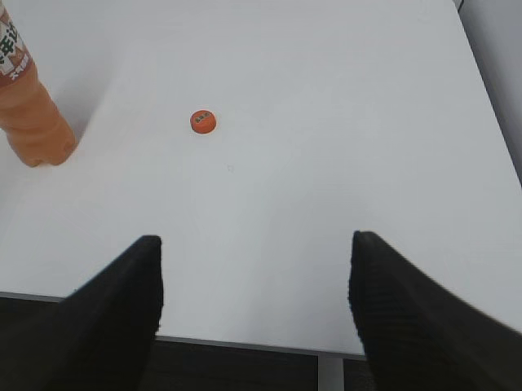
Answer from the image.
Horizontal alignment with the bottle at (41, 136) requires moving which way, left or right?
[a] right
[b] left
-> [b]
Left or right: where is the small orange cap at (201, 120) relative to the jaws?
[a] right
[b] left
-> [b]
What is the depth gap between the gripper fingertips and the small orange cap at (201, 120), along the approach direction only?
[a] 240 mm
[b] 353 mm
-> [b]
please estimate depth for the bottle at (41, 136)
[a] 213 mm
[b] 411 mm
-> [b]
